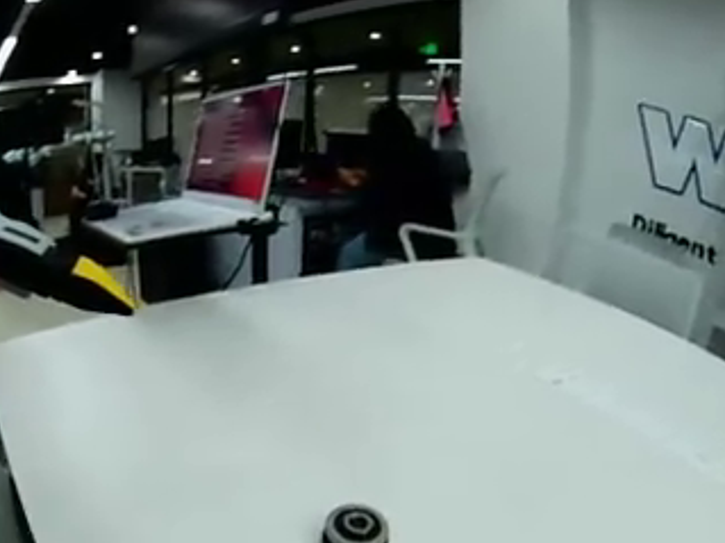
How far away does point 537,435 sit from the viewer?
45.0 centimetres

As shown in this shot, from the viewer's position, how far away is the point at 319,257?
2.301 meters

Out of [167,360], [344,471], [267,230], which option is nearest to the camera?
[344,471]

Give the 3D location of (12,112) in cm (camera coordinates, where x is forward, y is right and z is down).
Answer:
(282.1, -249.3, -139.3)

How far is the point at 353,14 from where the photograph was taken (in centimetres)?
378.7

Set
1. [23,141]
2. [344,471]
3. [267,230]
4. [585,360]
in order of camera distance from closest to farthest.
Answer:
[344,471], [585,360], [267,230], [23,141]

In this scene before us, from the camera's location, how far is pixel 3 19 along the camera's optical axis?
2818 mm

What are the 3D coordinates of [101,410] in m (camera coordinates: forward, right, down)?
(0.381, -0.239, 0.122)

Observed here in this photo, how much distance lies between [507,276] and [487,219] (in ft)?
4.892

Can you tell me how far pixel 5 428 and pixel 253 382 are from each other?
25.3 cm

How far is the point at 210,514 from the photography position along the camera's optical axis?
28.2 centimetres

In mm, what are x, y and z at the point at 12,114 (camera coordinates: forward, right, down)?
(2822, -2492, -1374)

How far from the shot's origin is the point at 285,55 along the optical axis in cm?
440.9

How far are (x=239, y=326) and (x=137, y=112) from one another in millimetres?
5239

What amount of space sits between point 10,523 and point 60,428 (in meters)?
0.118

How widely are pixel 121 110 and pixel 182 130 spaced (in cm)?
78.1

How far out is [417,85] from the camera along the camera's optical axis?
3.647 meters

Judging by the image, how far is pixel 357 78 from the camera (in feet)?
13.126

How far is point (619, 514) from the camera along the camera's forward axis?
342 mm

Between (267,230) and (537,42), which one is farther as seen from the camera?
(537,42)

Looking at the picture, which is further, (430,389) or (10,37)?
(10,37)

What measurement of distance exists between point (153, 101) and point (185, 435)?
5.476 metres
